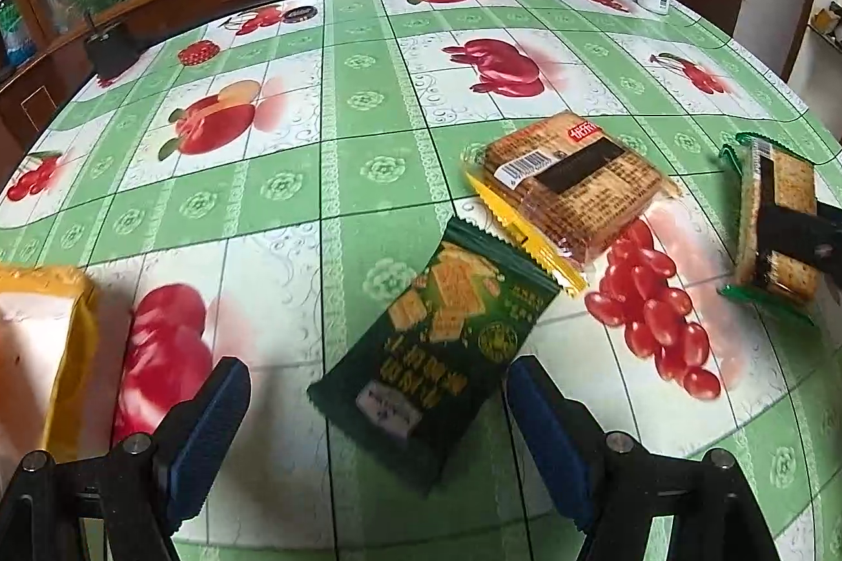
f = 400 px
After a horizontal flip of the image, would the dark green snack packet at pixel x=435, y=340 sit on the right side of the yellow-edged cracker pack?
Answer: Yes
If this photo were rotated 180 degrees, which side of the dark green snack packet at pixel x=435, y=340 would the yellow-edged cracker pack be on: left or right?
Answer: Left
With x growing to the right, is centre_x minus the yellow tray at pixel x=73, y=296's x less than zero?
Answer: No
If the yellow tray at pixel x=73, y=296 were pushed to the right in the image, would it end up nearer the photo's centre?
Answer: Yes
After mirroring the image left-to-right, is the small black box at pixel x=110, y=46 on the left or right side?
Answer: Right
